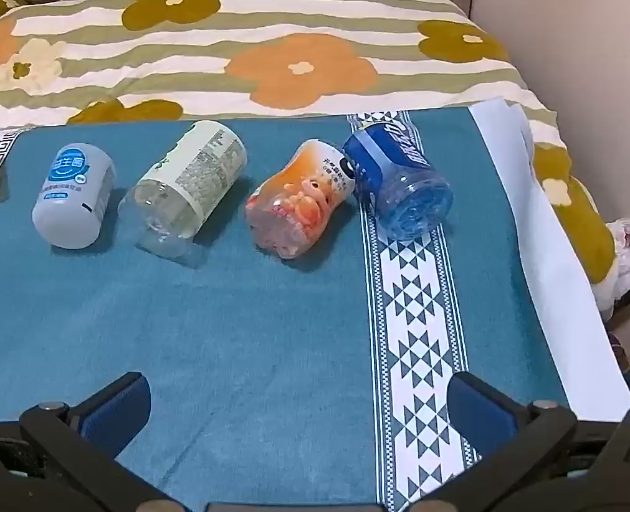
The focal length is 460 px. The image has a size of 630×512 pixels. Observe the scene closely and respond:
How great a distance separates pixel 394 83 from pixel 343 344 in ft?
2.16

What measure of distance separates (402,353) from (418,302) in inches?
1.81

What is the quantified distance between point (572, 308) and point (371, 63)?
0.74 metres

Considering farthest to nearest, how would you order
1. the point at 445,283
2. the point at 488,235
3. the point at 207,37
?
the point at 207,37 → the point at 488,235 → the point at 445,283

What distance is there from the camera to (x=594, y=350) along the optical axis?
266 millimetres

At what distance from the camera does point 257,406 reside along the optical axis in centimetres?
29.5

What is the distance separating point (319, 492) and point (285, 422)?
0.05 m

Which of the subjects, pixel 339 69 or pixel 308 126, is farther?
pixel 339 69

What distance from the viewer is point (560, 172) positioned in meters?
0.60

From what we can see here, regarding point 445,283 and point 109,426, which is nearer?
point 109,426

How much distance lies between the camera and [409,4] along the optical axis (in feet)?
3.60

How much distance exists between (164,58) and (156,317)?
749 mm

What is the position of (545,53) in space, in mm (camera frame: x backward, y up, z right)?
(-961, 497, 567)

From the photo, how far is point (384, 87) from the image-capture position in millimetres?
828

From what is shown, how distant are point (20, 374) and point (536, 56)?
1.21m

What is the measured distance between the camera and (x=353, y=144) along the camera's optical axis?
0.38 meters

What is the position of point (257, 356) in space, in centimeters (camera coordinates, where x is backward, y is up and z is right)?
(-31.6, -7.0, -4.0)

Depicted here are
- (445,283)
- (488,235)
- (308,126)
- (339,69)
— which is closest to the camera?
(445,283)

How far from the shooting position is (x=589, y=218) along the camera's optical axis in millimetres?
577

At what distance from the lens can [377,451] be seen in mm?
279

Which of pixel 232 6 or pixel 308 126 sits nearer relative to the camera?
pixel 308 126

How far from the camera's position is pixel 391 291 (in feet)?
1.16

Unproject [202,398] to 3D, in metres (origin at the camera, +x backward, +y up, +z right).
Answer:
(-0.296, -0.096, -0.075)
